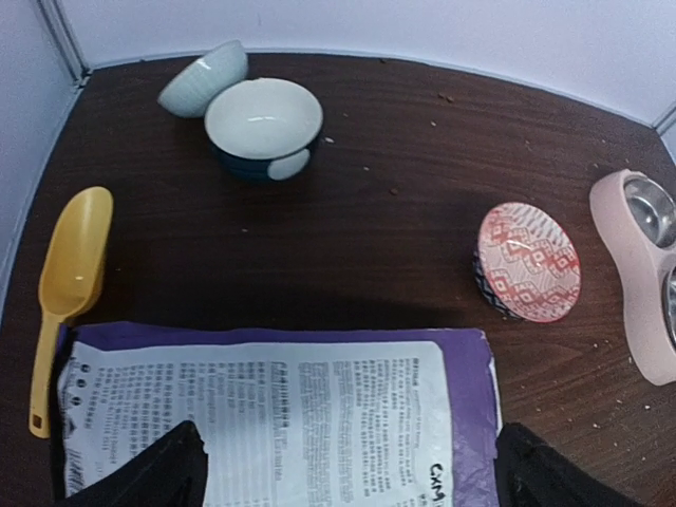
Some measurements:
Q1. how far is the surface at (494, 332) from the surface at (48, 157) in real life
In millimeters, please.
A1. 559

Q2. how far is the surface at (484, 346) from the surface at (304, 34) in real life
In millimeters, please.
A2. 469

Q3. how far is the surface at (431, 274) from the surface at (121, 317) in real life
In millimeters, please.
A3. 292

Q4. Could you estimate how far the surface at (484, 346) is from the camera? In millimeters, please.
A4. 265

